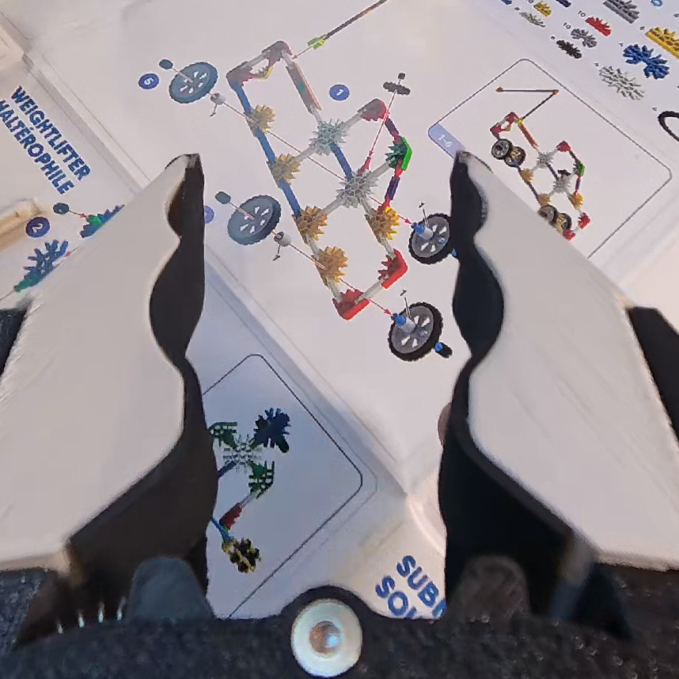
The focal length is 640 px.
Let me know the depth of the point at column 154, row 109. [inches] 7.9 in
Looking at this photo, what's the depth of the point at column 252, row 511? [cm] 16.8 cm
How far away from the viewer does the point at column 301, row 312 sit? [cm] 18.4 cm
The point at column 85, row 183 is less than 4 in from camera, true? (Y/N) N
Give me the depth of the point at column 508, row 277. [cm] 9.7 cm
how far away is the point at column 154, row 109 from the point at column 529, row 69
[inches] 5.2 in
